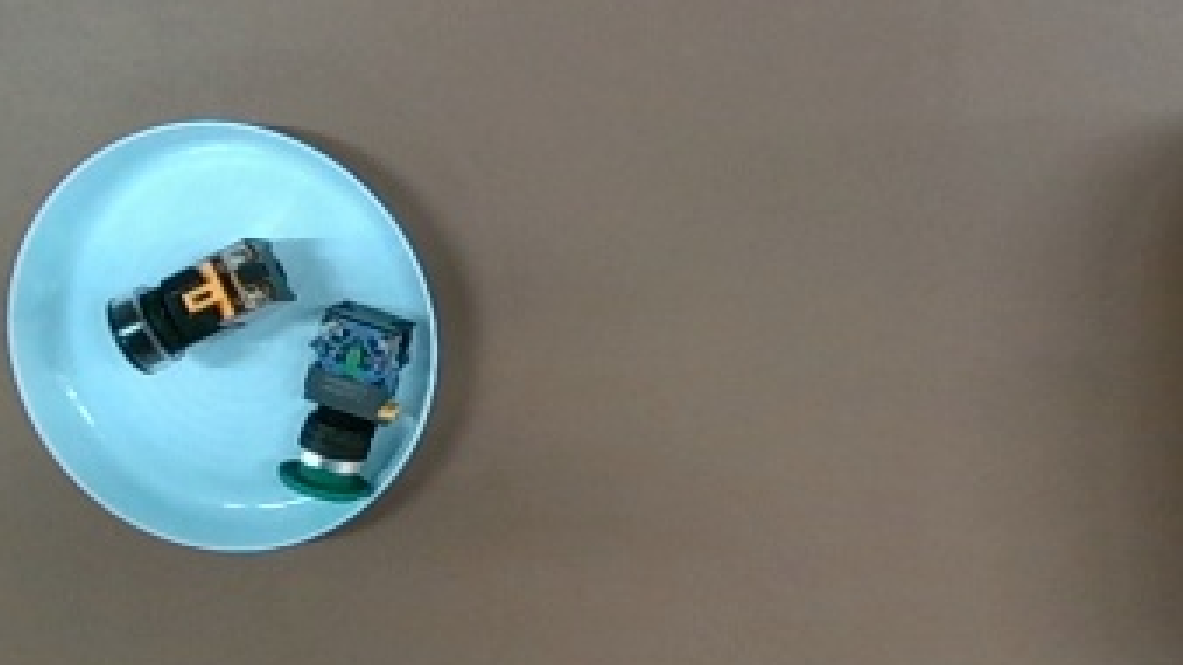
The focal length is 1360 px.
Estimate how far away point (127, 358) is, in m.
0.59
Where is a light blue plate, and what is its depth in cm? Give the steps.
Position in the image: (176, 449)
Opposite edges: (8, 337), (435, 337)
Size in pixels = 435 - 8 = 427 px
Physical size ≈ 18.4 cm
Distance from the camera = focal length × physical size / size in pixels = 1360 × 18.4 / 427 = 58.6 cm
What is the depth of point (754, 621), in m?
0.59
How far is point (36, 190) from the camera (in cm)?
58.3
